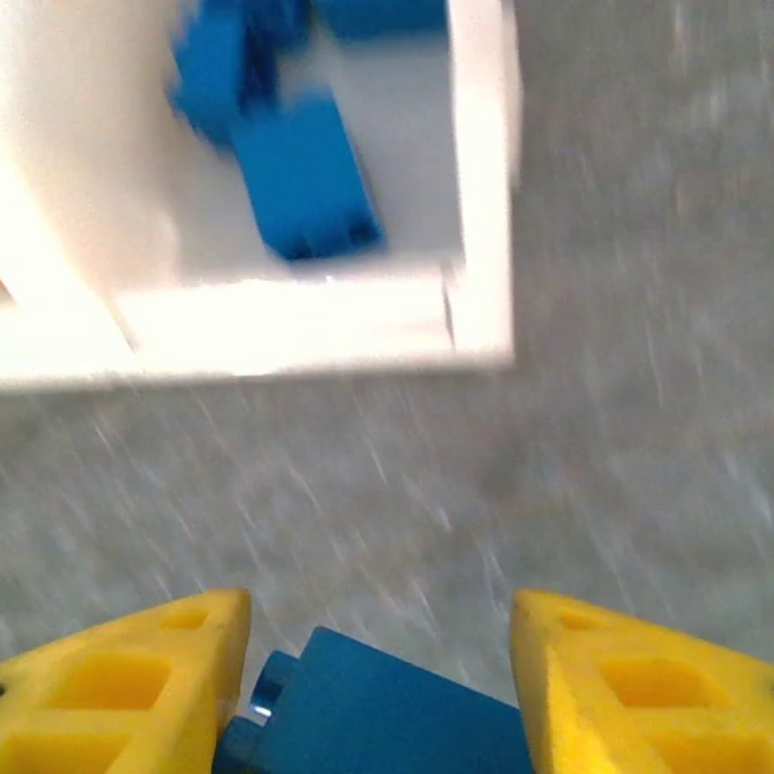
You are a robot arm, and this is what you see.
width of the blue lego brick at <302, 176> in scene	3 cm
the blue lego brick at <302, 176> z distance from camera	18 cm
